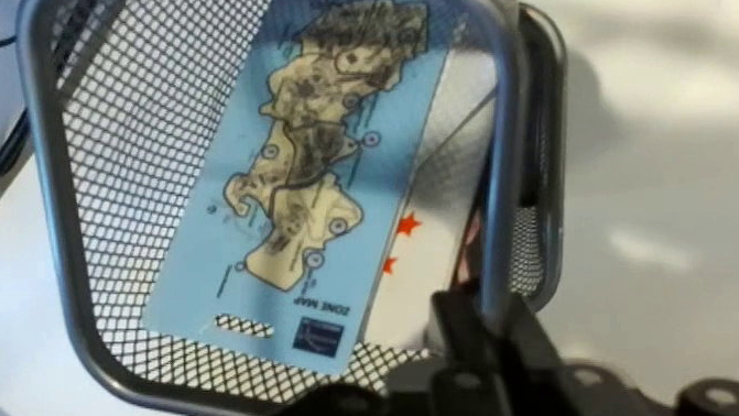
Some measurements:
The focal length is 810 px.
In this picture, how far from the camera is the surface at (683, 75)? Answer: 32.7 cm.
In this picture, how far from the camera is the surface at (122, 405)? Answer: 44.4 cm.
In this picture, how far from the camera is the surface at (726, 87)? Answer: 32.4 cm.
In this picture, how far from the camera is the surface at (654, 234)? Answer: 34.4 cm.
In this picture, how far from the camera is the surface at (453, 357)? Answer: 14.1 cm.
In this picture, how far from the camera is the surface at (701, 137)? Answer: 33.1 cm.
